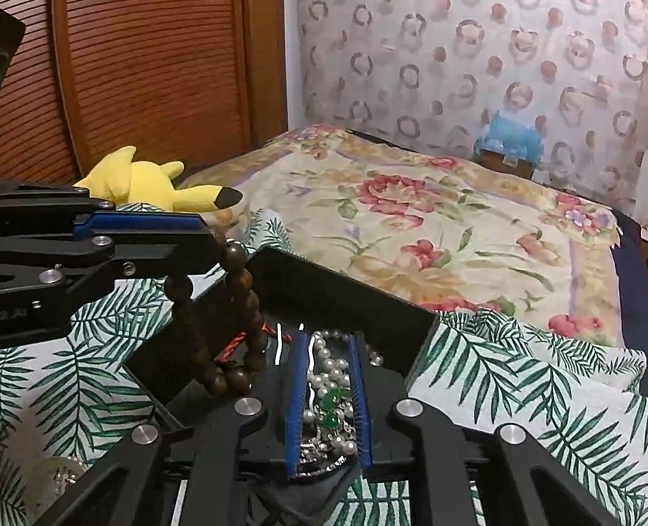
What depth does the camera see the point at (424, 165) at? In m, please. 1.170 m
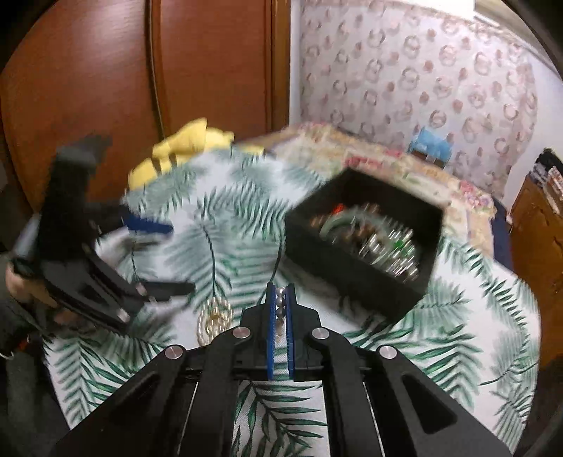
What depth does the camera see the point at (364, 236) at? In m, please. 0.207 m
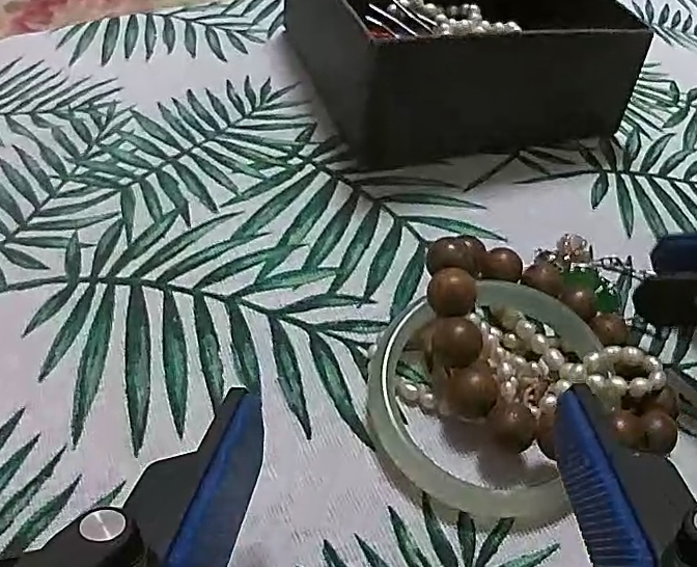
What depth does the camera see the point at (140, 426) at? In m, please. 0.166 m
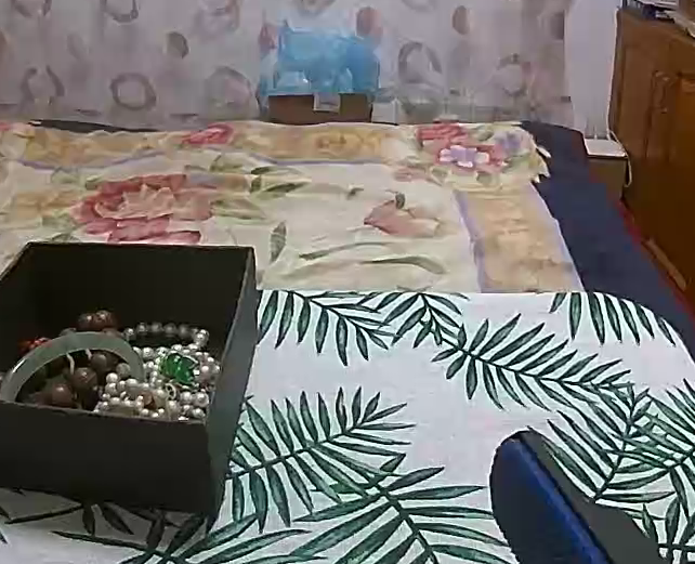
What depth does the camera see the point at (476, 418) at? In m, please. 0.316 m
